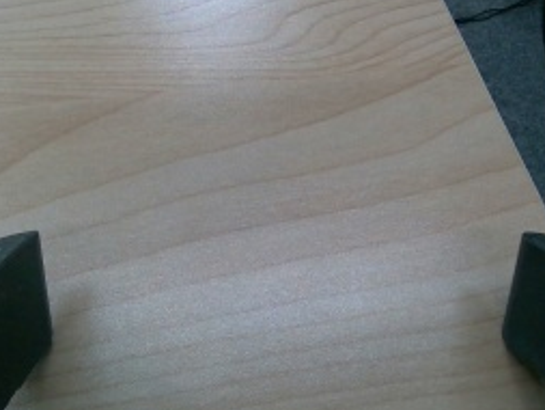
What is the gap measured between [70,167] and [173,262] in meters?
0.04

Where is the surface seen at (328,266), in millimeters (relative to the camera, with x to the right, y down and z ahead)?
(12, 14, 105)

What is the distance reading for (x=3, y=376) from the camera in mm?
67

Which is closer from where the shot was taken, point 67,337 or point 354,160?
point 67,337

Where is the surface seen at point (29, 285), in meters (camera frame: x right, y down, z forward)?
(-0.041, 0.013, 0.074)

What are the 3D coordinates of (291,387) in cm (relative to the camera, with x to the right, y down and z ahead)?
(0.4, 3.6, 9.2)

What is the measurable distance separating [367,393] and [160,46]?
0.343 feet

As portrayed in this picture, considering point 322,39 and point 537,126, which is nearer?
point 322,39

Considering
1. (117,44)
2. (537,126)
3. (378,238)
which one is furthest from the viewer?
(537,126)

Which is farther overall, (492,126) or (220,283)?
(492,126)

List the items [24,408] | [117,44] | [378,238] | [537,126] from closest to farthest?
[24,408]
[378,238]
[117,44]
[537,126]

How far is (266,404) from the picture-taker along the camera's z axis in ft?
0.30

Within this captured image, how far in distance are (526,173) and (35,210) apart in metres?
0.12

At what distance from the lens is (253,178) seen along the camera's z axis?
114 millimetres

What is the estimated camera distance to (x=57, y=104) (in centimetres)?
12.0

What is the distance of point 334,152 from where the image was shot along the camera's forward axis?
4.72 inches

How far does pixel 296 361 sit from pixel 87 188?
0.206 ft

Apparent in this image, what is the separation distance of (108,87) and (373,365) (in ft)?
0.31

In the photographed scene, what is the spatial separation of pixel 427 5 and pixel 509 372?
4.22 inches

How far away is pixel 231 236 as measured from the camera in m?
0.11

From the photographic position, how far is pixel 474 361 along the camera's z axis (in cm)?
9.8

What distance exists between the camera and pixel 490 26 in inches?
44.77

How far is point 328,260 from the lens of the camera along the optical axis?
10.6 cm
